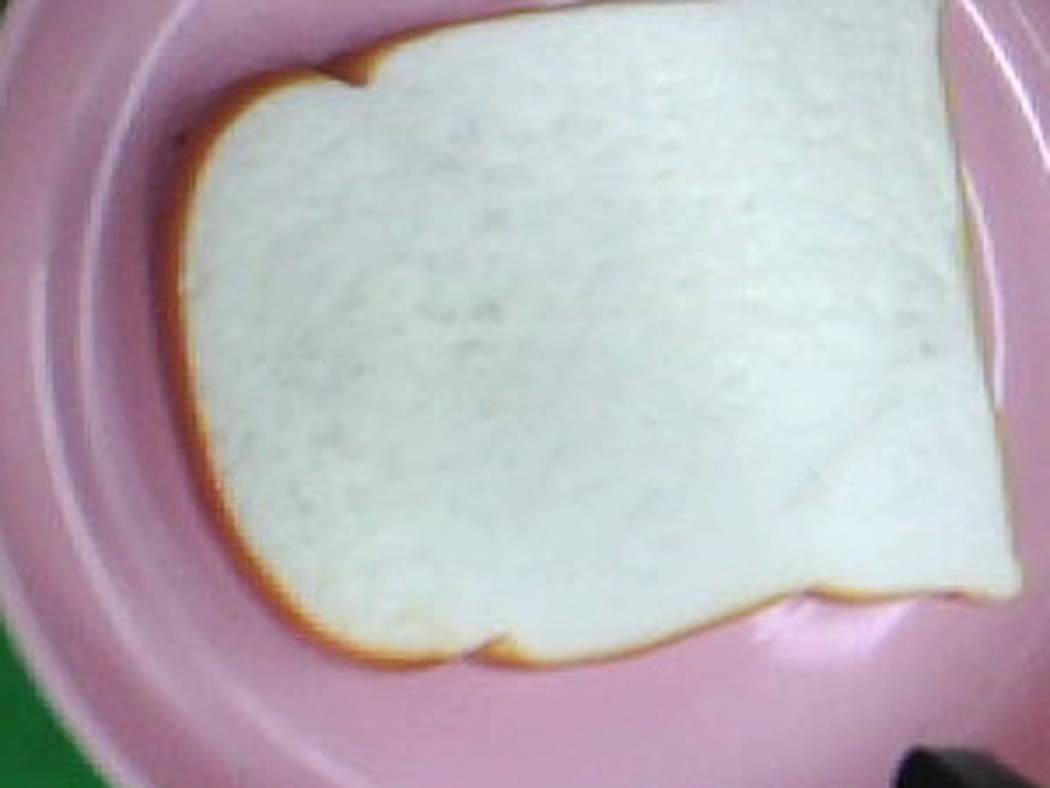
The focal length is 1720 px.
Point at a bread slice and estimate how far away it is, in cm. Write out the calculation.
Position in the image: (575, 313)
Endpoints: (183, 387), (969, 269)
Apparent span = √((969 − 183)² + (387 − 269)²) = 795 px
Physical span ≈ 12.9 cm
Depth = focal length × physical span / apparent span = 1720 × 12.9 / 795 = 27.9 cm
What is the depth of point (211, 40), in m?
0.26
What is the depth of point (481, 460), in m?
0.26
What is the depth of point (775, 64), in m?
0.27
